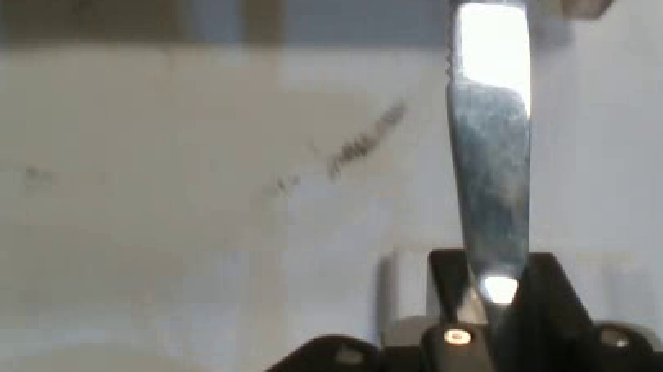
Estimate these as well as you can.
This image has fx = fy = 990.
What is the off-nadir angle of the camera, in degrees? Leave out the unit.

23

